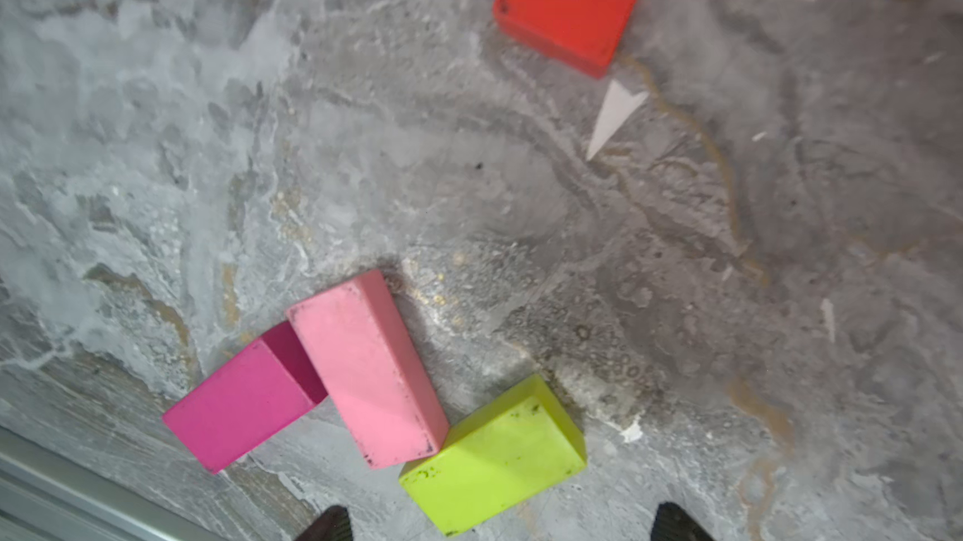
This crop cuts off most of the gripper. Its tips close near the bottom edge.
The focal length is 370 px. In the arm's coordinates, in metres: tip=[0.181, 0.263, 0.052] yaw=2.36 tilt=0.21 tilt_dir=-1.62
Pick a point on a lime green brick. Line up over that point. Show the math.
Lime green brick: pixel (513, 450)
Spot straight below the gripper: (519, 455)
Offset right in the picture ≈ -0.003 m
Offset up in the picture ≈ 0.001 m
Picture right, in the arm's axes = (cos(yaw), sin(yaw)) = (cos(2.36), sin(2.36)) = (-0.710, 0.704)
Picture up, in the arm's axes = (-sin(yaw), cos(yaw)) = (-0.704, -0.710)
Move = offset right × picture right + offset up × picture up = -0.003 × (-0.710, 0.704) + 0.001 × (-0.704, -0.710) = (0.001, -0.003) m
Goal = tip + move = (0.181, 0.263) + (0.001, -0.003) = (0.182, 0.260) m
Distance to move = √(0.001² + (-0.003)²) = 0.003 m
Lined up to begin with (within 0.02 m)? 0.003 < 0.02, so yes
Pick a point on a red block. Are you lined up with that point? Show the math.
Red block: pixel (569, 20)
Spot straight below the gripper: (519, 455)
Offset right in the picture ≈ 0.010 m
Offset up in the picture ≈ 0.111 m
Picture right, in the arm's axes = (cos(yaw), sin(yaw)) = (cos(2.36), sin(2.36)) = (-0.710, 0.704)
Picture up, in the arm's axes = (-sin(yaw), cos(yaw)) = (-0.704, -0.710)
Move = offset right × picture right + offset up × picture up = 0.010 × (-0.710, 0.704) + 0.111 × (-0.704, -0.710) = (-0.085, -0.072) m
Goal = tip + move = (0.181, 0.263) + (-0.085, -0.072) = (0.096, 0.191) m
Distance to move = √((-0.085)² + (-0.072)²) = 0.111 m
Lined up (within 0.02 m)? 0.111 ≥ 0.02, so no
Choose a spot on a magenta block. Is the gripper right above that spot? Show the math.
Magenta block: pixel (263, 390)
Spot straight below the gripper: (519, 455)
Offset right in the picture ≈ -0.088 m
Offset up in the picture ≈ 0.016 m
Picture right, in the arm's axes = (cos(yaw), sin(yaw)) = (cos(2.36), sin(2.36)) = (-0.710, 0.704)
Picture up, in the arm's axes = (-sin(yaw), cos(yaw)) = (-0.704, -0.710)
Move = offset right × picture right + offset up × picture up = -0.088 × (-0.710, 0.704) + 0.016 × (-0.704, -0.710) = (0.051, -0.073) m
Goal = tip + move = (0.181, 0.263) + (0.051, -0.073) = (0.232, 0.190) m
Distance to move = √(0.051² + (-0.073)²) = 0.089 m
Lined up (within 0.02 m)? 0.089 ≥ 0.02, so no
